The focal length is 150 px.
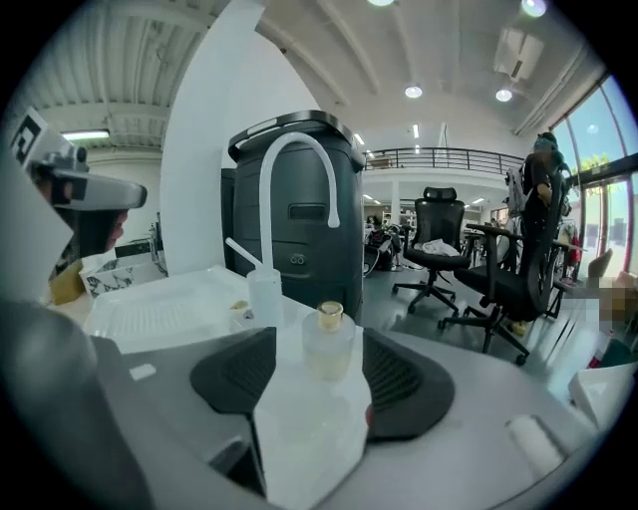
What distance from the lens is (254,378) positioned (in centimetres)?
6.6

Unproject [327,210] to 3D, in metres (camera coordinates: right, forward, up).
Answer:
(0.027, 0.442, 0.136)

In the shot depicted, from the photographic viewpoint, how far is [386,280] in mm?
1747

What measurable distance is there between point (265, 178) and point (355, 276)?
0.468 metres

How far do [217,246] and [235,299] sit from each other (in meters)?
0.336

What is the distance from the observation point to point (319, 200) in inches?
17.33

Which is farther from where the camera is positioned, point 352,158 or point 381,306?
point 381,306

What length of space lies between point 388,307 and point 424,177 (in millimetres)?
4720

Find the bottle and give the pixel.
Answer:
(328,341)

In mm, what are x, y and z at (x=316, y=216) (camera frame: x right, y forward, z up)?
(-6, 453, 120)

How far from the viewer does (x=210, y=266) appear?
0.550m

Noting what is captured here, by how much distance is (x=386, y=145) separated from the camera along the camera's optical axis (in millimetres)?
4564

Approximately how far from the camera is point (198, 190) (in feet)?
1.518

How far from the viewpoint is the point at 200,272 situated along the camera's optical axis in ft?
1.605

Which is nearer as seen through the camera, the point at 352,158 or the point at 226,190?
the point at 352,158

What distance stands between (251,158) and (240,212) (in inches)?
8.60

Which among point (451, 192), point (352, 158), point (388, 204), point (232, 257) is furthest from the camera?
point (388, 204)

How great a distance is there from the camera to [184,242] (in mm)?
454

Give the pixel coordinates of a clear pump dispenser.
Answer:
(263, 293)
